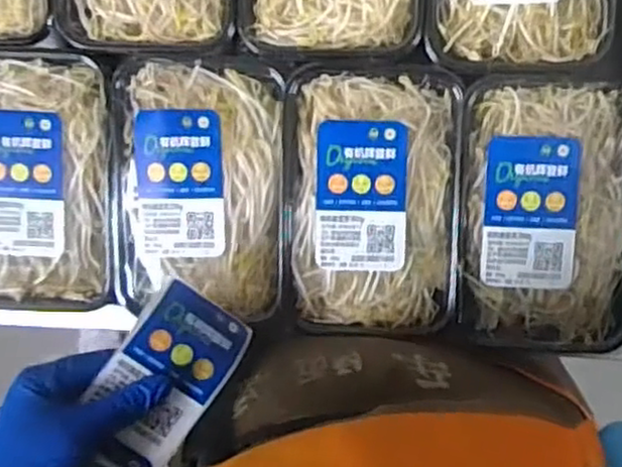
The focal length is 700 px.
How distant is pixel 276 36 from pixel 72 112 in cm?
15.7

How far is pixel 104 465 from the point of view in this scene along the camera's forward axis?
41.4 centimetres

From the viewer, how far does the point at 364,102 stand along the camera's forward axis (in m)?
0.483

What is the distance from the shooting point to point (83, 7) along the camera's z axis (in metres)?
0.507

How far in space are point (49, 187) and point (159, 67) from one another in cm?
11.7

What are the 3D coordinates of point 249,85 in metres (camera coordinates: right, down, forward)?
(-0.042, -0.104, 0.500)

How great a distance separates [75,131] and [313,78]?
0.177 m

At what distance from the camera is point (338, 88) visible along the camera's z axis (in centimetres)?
48.2

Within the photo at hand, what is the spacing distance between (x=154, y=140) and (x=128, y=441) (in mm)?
205

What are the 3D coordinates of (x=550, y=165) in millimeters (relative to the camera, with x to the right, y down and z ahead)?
(161, -45, 460)

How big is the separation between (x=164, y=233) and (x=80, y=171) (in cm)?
7.7

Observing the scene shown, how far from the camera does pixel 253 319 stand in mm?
513

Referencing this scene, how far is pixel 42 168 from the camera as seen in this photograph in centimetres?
52.2

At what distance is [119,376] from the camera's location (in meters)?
0.428

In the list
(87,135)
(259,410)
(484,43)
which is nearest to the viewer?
(259,410)

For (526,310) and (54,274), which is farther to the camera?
(54,274)

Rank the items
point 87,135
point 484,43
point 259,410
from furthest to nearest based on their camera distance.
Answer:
point 87,135 → point 484,43 → point 259,410

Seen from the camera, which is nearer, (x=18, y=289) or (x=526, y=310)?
(x=526, y=310)

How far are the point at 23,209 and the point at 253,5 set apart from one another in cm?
22.1

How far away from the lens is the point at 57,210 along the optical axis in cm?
52.1

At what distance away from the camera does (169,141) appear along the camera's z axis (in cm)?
50.1

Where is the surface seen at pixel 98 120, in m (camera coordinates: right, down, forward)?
(-0.151, -0.081, 0.519)

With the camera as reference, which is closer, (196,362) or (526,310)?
(196,362)
